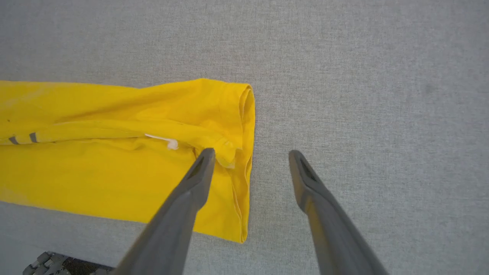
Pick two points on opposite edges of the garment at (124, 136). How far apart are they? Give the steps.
Actual span ≈ 12.5 cm
Endpoints: (119, 218), (128, 87)
Span in pixels = √((128 - 119)² + (218 - 87)²) = 131 px
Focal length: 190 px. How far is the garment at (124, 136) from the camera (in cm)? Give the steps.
Distance from the camera = focal length · actual span / span in pixels = 190 · 12.5 / 131 = 18.1 cm
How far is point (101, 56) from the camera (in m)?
0.20
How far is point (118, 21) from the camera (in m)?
0.21
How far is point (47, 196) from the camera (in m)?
0.18
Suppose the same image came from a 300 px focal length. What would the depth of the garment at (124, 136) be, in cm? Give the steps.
Distance from the camera = focal length · actual span / span in pixels = 300 · 12.5 / 131 = 28.6 cm
